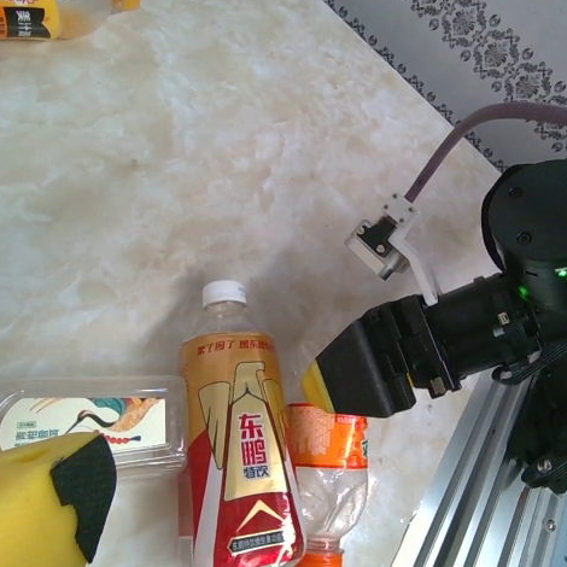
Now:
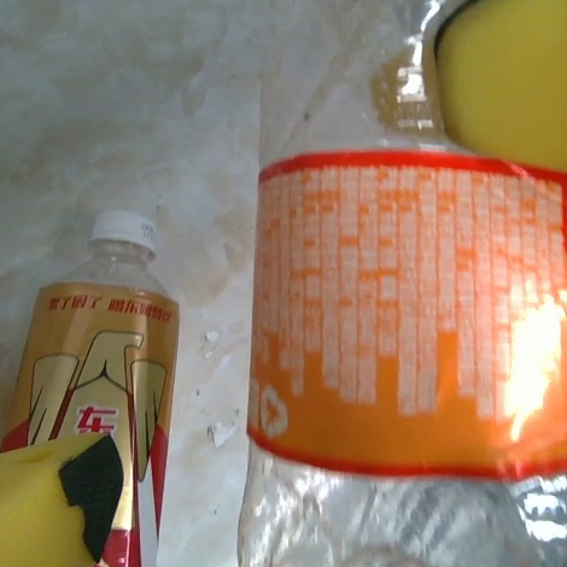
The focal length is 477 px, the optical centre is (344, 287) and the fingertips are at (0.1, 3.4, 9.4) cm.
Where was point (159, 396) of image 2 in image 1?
[280, 401]
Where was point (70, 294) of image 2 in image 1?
[212, 342]
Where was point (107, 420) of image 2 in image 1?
[257, 421]
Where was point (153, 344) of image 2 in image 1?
[269, 367]
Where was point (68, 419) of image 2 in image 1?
[233, 424]
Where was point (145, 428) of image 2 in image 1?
[279, 424]
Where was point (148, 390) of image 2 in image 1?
[275, 398]
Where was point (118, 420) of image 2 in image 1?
[263, 420]
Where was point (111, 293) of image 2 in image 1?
[238, 337]
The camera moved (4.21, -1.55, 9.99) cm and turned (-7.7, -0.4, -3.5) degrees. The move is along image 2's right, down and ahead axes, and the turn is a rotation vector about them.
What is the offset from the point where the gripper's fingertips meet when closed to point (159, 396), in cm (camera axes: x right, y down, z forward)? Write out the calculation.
Same point in image 1: (280, 401)
Lens distortion: small
Corrected for the turn = (280, 401) rotated by (7.7, 0.4, 3.5) degrees = (280, 331)
Parallax in x = 280 - 159 = 121 px
Pixels from centre = 280 - 344 = -64 px
Depth = (focal length * move right - pixels from centre * move ahead) / parallax = (477 * 4.21 - (-64) * 9.99) / 121 = (2008.17 - (-639.36)) / 121 = 2647.53 / 121 = 21.9 cm
Right of the camera = (x - centre x) * depth / focal length = (159 - 344) * 21.9 / 477 = -8.5 cm
Down from the camera = (y - centre y) * depth / focal length = (396 - 287) * 21.9 / 477 = 5.0 cm
Offset = (right, down, depth) - fingertips = (-8.5, 5.0, 21.9) - (0.1, 3.4, 9.4) = (-8.6, 1.6, 12.5) cm
Would the fingertips close on that exact spot? no
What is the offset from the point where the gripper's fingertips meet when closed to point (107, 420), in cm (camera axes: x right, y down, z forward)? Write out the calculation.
Same point in image 1: (257, 421)
Lens distortion: small
Corrected for the turn = (257, 421) rotated by (7.7, 0.4, 3.5) degrees = (257, 349)
Parallax in x = 257 - 107 = 150 px
Pixels from centre = 257 - 344 = -87 px
Depth = (focal length * move right - pixels from centre * move ahead) / parallax = (477 * 4.21 - (-87) * 9.99) / 150 = (2008.17 - (-869.13)) / 150 = 2877.3 / 150 = 19.2 cm
Right of the camera = (x - centre x) * depth / focal length = (107 - 344) * 19.2 / 477 = -9.5 cm
Down from the camera = (y - centre y) * depth / focal length = (420 - 287) * 19.2 / 477 = 5.4 cm
Offset = (right, down, depth) - fingertips = (-9.5, 5.4, 19.2) - (0.1, 3.4, 9.4) = (-9.6, 2.0, 9.8) cm
Would the fingertips close on that exact spot? no
